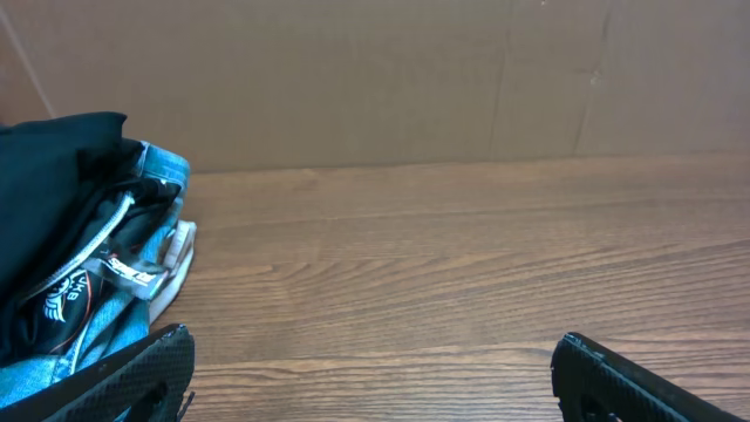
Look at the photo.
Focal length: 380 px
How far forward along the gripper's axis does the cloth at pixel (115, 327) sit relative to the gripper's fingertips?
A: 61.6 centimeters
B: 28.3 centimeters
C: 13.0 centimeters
C
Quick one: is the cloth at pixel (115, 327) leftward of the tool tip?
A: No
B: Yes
B
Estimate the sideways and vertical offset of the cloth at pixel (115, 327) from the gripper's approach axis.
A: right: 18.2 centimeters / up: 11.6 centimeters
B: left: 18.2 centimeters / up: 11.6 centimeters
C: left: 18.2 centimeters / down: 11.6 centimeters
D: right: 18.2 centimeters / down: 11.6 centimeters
C
